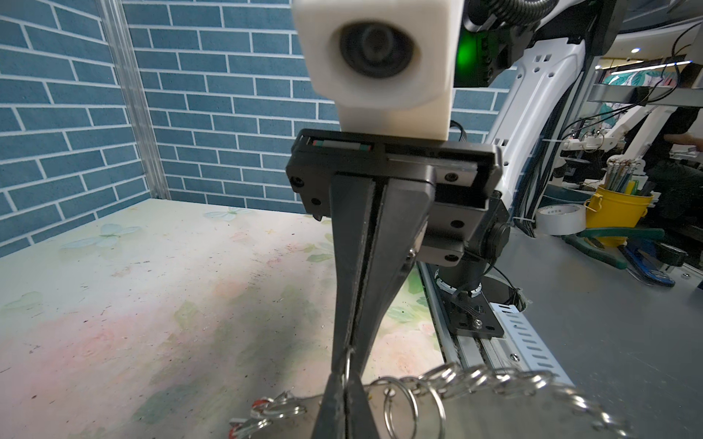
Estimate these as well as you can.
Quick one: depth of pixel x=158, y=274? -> 39.9 cm
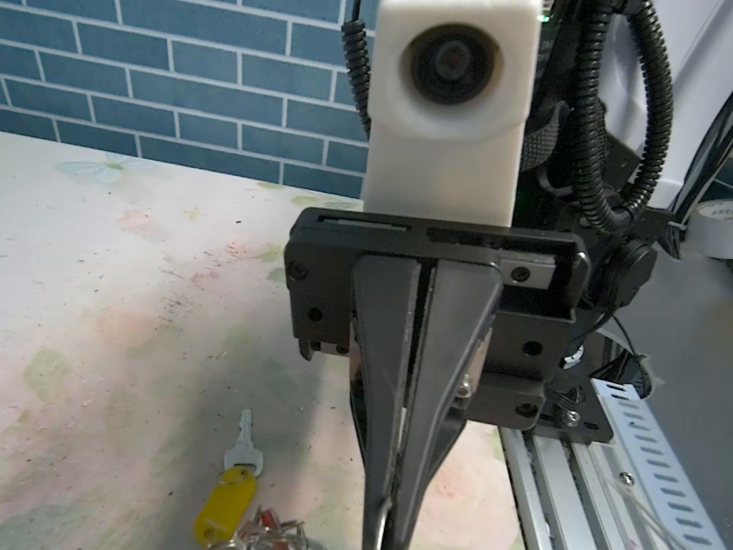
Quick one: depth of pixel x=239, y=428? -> 28.9 cm
